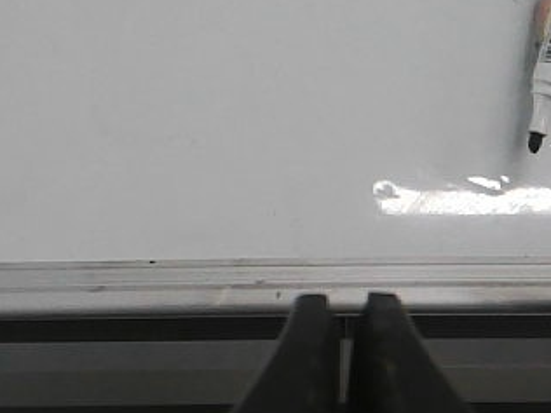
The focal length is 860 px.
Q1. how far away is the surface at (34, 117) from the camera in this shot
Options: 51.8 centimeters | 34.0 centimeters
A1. 34.0 centimeters

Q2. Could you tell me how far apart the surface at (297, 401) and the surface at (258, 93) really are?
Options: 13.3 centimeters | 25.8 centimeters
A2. 25.8 centimeters

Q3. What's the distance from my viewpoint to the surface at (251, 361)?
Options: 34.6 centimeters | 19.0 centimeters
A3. 34.6 centimeters

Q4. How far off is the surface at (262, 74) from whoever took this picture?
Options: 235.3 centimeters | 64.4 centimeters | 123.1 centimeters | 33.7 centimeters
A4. 33.7 centimeters

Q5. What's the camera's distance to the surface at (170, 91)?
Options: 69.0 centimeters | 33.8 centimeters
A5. 33.8 centimeters

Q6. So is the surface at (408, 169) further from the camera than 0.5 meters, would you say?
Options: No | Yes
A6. No

